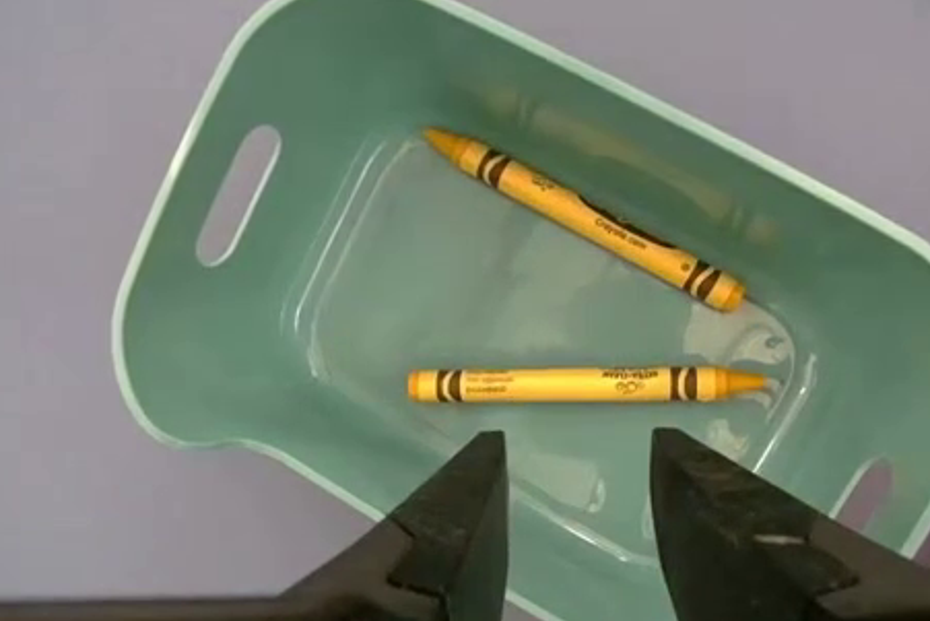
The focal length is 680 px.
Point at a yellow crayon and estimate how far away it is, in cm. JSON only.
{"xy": [706, 281], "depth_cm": 16.8}
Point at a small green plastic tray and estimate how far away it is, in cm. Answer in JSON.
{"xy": [388, 275], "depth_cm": 18.9}
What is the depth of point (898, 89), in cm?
16.8
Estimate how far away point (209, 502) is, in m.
0.204
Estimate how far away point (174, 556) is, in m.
0.207
